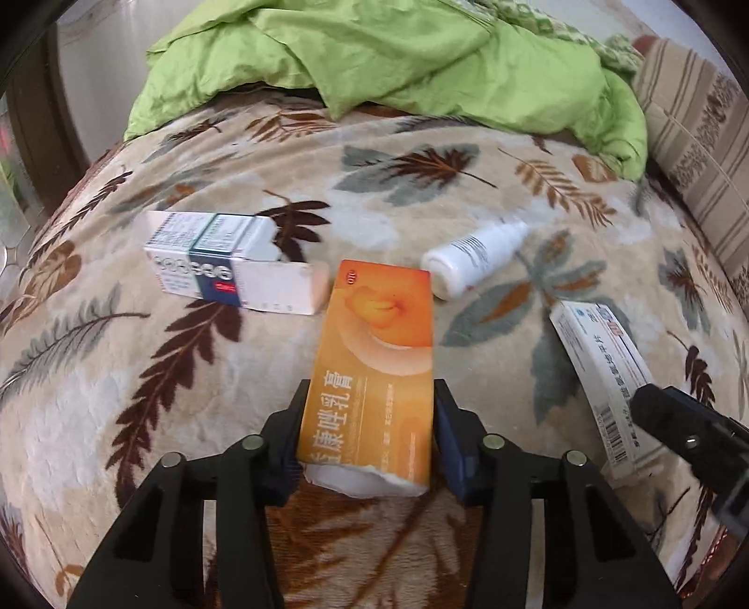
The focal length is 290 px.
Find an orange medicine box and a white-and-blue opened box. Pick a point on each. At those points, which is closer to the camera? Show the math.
Orange medicine box: pixel (375, 370), depth ≈ 10.6 cm
White-and-blue opened box: pixel (225, 267), depth ≈ 13.0 cm
Compare the depths: 10.6 < 13.0
Closer: orange medicine box
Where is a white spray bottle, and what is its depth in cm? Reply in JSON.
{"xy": [472, 267], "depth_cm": 14.3}
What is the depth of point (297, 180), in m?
0.222
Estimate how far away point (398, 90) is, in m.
0.332
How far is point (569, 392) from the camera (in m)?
0.129
